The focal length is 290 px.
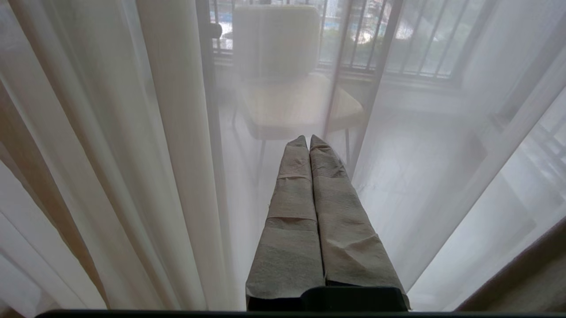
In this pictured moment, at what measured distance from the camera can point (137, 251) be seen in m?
0.588

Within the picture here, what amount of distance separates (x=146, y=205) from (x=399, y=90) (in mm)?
456

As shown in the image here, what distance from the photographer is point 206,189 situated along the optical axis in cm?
49.5

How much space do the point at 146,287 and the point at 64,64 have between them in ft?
1.799

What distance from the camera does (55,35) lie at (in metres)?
0.299

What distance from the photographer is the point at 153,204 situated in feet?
1.697

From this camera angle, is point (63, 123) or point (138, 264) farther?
point (138, 264)

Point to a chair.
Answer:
(283, 88)

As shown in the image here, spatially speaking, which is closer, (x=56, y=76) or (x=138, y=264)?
(x=56, y=76)

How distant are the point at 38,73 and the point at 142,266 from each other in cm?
44.8

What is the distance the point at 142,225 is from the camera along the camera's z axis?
543 mm

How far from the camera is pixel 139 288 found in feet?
2.188

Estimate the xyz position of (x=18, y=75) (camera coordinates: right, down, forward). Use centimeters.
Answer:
(-29.4, -9.7, 31.8)

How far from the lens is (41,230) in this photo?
0.479 m

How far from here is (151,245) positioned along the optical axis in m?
0.588

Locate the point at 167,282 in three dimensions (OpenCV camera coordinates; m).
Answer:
(-0.281, 0.289, 0.696)

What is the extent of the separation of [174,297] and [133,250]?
0.241m
